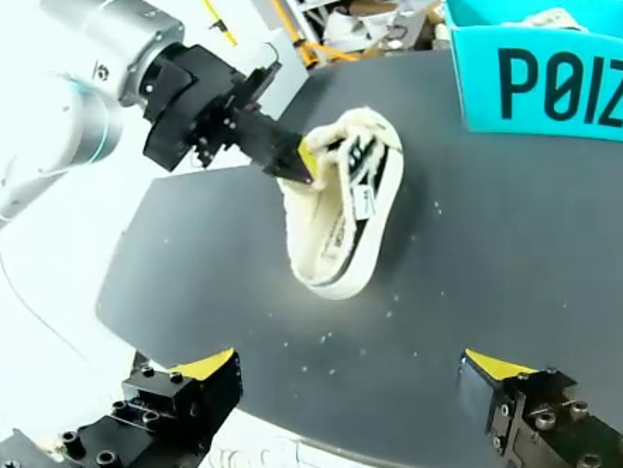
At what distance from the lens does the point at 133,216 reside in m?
0.703

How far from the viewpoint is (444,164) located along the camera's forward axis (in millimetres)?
337

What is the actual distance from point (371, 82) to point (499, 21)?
28.8 cm

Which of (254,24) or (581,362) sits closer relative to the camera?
(581,362)

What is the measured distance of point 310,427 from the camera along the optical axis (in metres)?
0.248

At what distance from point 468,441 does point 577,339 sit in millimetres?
134

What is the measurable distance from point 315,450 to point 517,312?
2.861 feet

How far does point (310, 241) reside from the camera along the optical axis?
30.8 centimetres

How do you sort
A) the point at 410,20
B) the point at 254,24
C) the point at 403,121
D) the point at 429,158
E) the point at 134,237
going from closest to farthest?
the point at 429,158, the point at 403,121, the point at 134,237, the point at 410,20, the point at 254,24

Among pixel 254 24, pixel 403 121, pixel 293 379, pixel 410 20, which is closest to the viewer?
pixel 293 379

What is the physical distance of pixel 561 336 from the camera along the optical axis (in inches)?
7.13

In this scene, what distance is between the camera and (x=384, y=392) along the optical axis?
0.775ft

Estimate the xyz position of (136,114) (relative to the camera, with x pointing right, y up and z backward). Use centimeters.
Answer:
(-102.9, 68.8, -140.6)

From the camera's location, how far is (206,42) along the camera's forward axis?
67.01 inches

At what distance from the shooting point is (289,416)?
0.865ft

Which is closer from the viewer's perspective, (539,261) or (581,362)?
(581,362)

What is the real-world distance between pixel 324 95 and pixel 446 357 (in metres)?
0.514

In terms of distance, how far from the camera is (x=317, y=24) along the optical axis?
215.7 cm

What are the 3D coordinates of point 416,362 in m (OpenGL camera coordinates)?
(0.092, -0.116, -0.237)

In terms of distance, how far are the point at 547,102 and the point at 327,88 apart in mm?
423

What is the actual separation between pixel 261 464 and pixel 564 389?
4.065 ft

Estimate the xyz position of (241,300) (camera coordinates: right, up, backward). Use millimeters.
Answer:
(-91, -84, -370)
